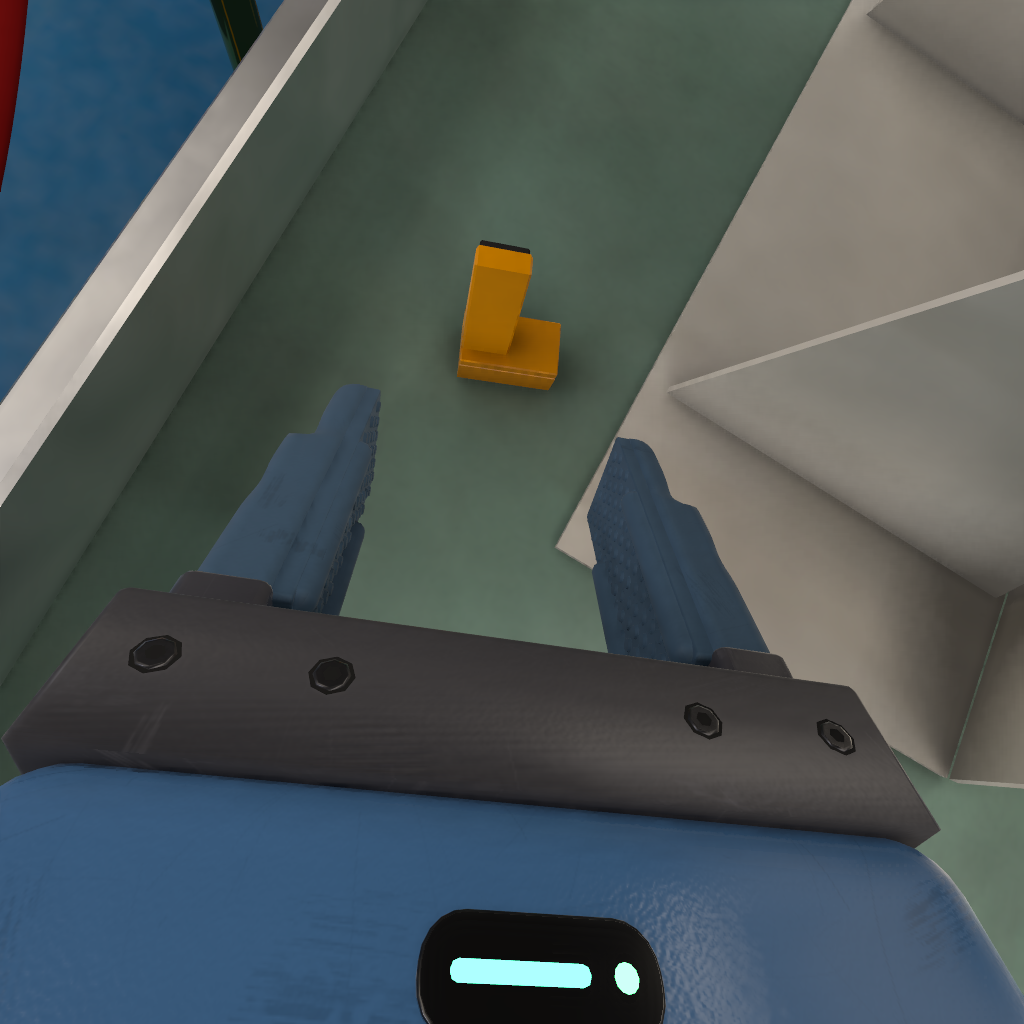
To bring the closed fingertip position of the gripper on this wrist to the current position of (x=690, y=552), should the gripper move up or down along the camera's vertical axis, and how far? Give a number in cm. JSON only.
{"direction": "down", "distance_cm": 2.3}

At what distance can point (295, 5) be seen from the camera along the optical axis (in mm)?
182

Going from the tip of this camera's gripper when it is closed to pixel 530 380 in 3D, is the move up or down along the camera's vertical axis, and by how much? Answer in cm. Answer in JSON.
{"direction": "up", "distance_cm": 3.8}

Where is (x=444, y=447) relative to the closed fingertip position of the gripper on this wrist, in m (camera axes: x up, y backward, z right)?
(0.010, -0.065, -0.021)

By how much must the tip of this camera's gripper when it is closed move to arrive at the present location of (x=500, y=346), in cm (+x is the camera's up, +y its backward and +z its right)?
(4.7, -5.4, 0.1)

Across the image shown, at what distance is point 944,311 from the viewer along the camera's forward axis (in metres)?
0.14

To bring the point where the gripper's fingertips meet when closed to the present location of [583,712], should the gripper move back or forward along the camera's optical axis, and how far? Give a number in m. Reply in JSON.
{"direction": "back", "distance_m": 0.090}

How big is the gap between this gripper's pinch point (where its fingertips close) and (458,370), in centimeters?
7.7

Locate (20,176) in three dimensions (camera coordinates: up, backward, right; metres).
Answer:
(0.631, -1.035, -0.924)

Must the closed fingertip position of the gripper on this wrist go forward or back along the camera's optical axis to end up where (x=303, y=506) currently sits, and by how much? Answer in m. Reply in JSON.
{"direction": "back", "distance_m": 0.058}

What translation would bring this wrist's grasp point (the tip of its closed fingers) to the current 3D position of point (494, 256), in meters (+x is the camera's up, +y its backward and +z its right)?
(0.064, -0.018, 0.000)

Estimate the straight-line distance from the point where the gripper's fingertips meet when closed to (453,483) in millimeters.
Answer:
66

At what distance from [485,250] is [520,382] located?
61mm

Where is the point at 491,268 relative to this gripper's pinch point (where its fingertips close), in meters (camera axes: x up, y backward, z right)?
(0.060, -0.017, -0.001)

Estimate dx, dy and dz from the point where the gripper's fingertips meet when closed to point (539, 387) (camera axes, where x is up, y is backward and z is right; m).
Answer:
(0.036, -0.074, 0.017)

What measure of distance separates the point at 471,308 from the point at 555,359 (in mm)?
42

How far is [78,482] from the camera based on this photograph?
170mm

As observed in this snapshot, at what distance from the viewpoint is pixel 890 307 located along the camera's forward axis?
0.26 metres

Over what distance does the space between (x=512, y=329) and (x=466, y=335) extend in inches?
0.69

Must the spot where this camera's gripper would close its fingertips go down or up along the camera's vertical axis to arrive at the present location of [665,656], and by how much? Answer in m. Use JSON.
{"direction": "down", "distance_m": 0.041}
